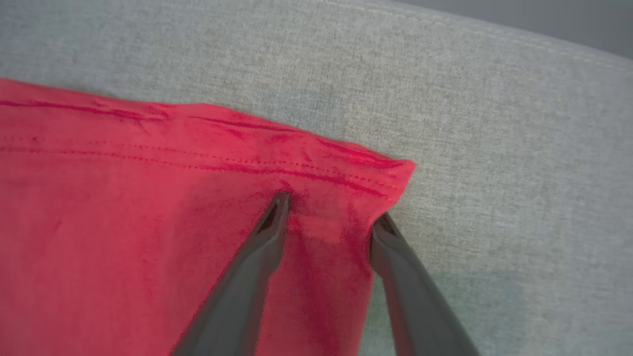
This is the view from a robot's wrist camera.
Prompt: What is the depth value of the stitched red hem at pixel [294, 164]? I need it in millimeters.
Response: 119mm from the camera.

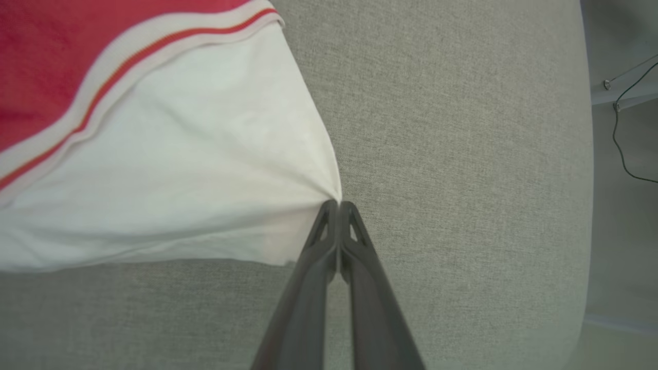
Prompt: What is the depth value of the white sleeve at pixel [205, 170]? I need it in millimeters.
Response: 124mm from the camera.

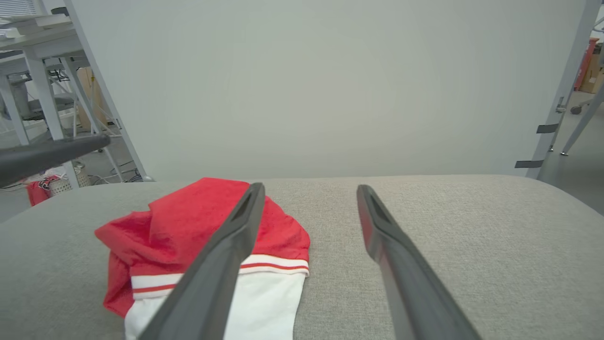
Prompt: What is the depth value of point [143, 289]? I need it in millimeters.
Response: 190mm from the camera.

